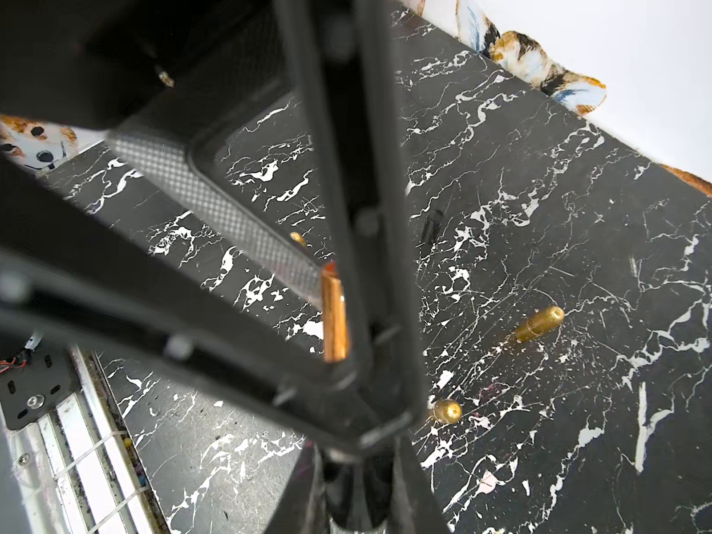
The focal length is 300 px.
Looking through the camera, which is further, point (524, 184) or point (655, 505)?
point (524, 184)

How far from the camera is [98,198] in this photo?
1.456ft

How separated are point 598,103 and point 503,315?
0.360m

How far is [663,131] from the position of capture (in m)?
0.400

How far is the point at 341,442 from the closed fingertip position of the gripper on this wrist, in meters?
0.044

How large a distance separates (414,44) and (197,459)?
0.652 metres

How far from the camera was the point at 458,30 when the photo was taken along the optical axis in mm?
557

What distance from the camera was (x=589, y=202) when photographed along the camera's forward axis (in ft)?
1.266

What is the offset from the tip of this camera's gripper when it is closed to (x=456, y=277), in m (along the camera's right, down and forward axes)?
(0.119, -0.040, 0.264)

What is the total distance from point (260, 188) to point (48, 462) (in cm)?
36.0

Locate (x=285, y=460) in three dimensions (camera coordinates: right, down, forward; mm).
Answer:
(-69, 179, 295)

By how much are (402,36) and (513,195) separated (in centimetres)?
35.8

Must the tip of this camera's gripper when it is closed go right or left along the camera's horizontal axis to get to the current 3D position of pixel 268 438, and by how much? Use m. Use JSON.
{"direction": "left", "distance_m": 0.092}

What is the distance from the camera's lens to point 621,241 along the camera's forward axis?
1.185ft

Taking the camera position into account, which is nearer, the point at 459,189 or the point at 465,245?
the point at 465,245

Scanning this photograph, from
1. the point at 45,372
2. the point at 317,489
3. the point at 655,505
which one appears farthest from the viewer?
the point at 45,372

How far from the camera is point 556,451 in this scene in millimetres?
281

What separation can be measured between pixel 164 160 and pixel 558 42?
1.938ft

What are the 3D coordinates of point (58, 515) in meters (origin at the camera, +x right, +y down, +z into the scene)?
(-0.286, 0.224, 0.292)

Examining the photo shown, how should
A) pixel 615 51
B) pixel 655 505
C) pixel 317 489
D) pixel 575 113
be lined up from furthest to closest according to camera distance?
pixel 575 113
pixel 615 51
pixel 655 505
pixel 317 489

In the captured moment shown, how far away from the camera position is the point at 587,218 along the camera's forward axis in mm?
377

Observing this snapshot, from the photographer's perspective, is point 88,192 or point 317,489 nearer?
point 317,489

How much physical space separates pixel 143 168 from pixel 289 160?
0.403 meters

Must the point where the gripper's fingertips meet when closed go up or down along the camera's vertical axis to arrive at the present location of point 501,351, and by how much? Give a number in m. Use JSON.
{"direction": "down", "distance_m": 0.035}

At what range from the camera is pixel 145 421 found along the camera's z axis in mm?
319

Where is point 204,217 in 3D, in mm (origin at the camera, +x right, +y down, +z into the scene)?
(-35, -11, 71)

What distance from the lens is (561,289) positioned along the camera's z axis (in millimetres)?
343
